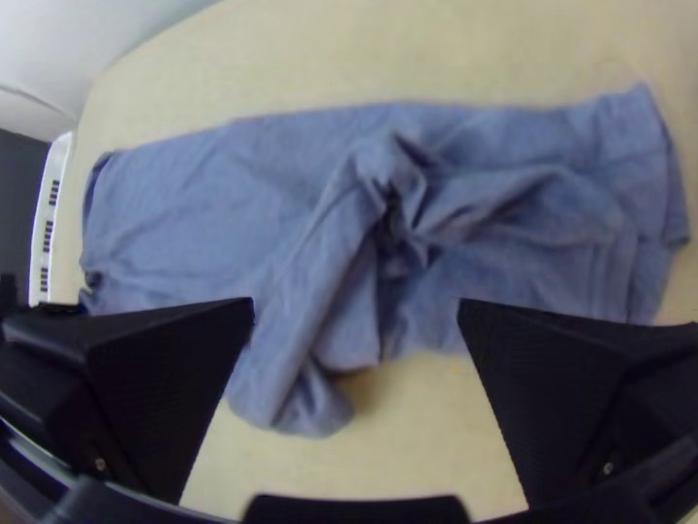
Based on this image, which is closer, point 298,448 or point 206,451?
point 298,448

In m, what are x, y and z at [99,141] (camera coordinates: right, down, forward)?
(-0.420, -0.184, 0.412)

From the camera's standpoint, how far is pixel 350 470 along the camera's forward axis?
205 mm

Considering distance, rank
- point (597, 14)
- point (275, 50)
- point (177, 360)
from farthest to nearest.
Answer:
1. point (275, 50)
2. point (597, 14)
3. point (177, 360)

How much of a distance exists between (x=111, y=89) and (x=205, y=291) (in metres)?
0.466

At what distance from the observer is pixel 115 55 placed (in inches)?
16.72

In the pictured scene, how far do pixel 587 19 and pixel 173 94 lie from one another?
1.360 ft

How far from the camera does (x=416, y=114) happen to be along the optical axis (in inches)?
7.14

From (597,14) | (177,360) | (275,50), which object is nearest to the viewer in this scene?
(177,360)

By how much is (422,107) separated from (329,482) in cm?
27.0

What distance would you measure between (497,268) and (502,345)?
0.079 metres

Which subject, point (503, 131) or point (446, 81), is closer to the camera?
point (503, 131)

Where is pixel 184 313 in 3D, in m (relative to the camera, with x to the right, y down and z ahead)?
(-0.038, 0.013, 0.071)

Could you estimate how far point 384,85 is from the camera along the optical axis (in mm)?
203

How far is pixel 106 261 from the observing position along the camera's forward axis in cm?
31.9

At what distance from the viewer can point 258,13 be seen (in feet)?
0.861

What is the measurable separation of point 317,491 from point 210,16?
50.5cm

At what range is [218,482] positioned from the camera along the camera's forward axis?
26.3cm

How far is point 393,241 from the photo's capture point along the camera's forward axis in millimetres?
165

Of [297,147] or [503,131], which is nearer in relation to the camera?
[503,131]

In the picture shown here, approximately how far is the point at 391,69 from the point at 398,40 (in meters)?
0.027

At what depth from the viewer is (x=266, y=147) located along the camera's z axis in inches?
9.23

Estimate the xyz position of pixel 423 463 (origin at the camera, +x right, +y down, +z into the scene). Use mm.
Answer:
(46, 132, 184)
